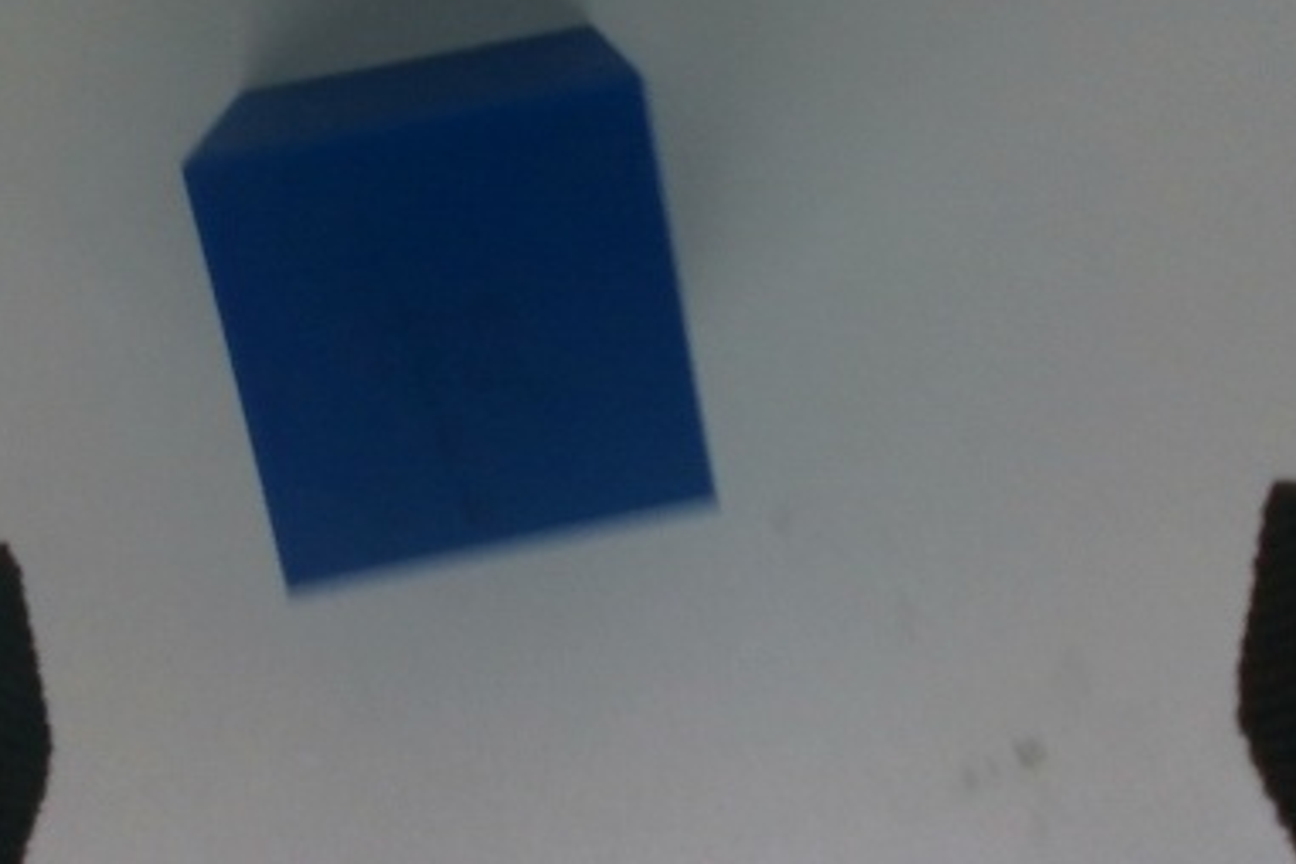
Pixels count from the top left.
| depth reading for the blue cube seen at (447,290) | 16.5 cm |
